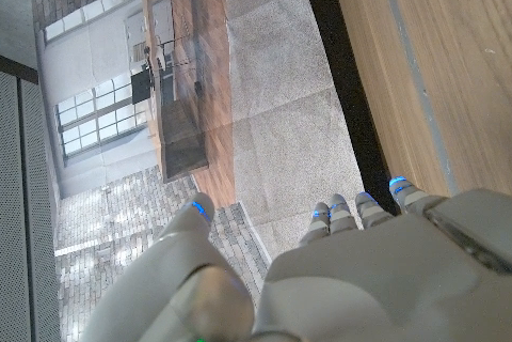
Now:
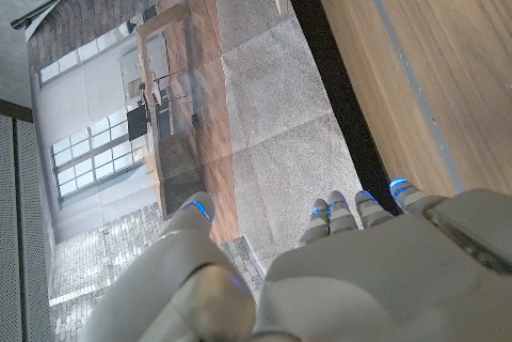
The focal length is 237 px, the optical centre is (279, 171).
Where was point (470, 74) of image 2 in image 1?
[458, 41]
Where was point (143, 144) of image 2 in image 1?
[146, 108]
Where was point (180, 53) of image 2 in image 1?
[186, 18]
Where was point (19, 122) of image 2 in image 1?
[24, 82]
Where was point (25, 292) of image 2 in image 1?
[31, 247]
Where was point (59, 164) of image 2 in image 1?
[63, 123]
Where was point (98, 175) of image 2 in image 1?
[102, 136]
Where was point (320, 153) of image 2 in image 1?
[318, 127]
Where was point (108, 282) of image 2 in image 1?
[110, 238]
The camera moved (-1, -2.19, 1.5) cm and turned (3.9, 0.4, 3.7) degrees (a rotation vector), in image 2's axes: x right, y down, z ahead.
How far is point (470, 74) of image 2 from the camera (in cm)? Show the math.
In image 1: (458, 41)
Lens distortion: small, but non-square pixels can throw off triangulation
Depth by eye: about 17.1 cm
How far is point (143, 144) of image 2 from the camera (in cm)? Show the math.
In image 1: (146, 108)
Lens distortion: small, but non-square pixels can throw off triangulation
Depth by eye: about 58.3 cm
